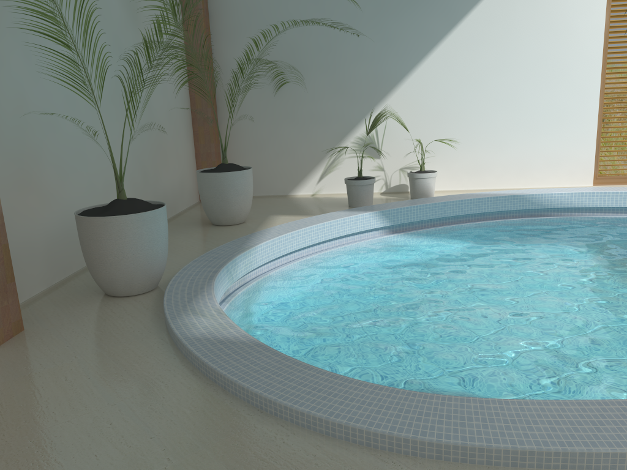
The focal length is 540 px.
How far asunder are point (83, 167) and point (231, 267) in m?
1.64

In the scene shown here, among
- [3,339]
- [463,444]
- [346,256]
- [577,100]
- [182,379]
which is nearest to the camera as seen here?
[463,444]

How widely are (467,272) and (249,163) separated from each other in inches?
165

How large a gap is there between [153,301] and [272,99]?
15.5 feet

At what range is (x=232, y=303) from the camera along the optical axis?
4581 millimetres

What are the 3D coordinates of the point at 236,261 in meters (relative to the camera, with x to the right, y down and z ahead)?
(-0.67, 0.23, 4.74)

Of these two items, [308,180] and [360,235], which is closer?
[360,235]

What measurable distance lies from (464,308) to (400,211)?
2522 mm

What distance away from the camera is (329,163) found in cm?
808

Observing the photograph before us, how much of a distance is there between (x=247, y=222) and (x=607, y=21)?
18.4ft

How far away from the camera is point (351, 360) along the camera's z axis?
3.47m

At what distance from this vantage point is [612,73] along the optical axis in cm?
782

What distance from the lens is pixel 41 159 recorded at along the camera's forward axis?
4252 mm

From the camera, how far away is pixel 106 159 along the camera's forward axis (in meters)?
5.30

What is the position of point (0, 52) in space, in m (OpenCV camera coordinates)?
(-2.19, -1.28, 3.81)

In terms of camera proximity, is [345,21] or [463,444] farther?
[345,21]

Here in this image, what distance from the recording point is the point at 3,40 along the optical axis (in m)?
3.85

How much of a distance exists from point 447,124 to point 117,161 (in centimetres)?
460

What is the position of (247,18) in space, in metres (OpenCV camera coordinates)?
(-0.94, -3.08, 7.72)

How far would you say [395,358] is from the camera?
346 cm

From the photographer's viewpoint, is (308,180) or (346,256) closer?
(346,256)

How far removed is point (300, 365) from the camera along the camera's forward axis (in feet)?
8.88

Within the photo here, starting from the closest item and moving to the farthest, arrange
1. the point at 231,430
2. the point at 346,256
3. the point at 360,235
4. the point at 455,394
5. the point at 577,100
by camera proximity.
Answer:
the point at 231,430 < the point at 455,394 < the point at 346,256 < the point at 360,235 < the point at 577,100
